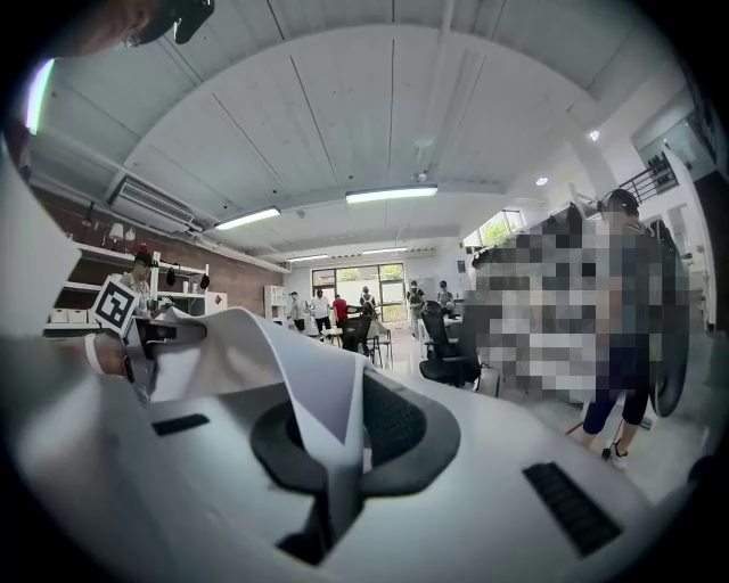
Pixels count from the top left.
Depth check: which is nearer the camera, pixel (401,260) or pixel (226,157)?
Pixel (226,157)
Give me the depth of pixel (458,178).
Roughly 2.09 m
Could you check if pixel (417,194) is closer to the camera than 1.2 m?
No
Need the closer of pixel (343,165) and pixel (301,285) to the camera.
Pixel (343,165)
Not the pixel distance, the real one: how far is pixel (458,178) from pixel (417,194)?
Roughly 0.82 m
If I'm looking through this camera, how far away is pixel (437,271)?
Roughly 5.09 m
